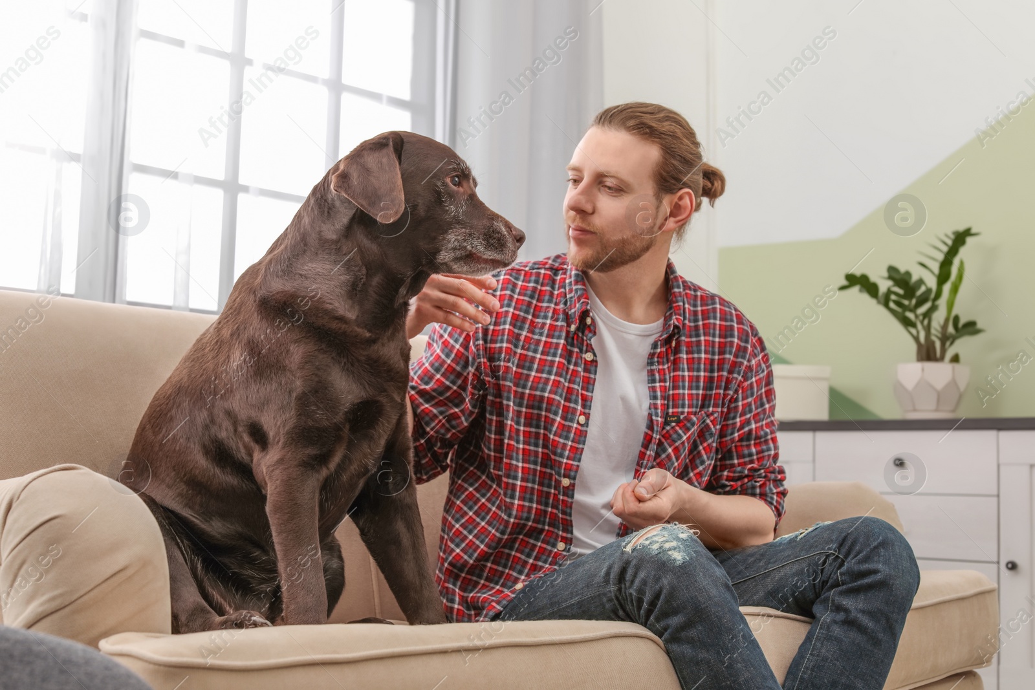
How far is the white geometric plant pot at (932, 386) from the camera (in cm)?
294.3
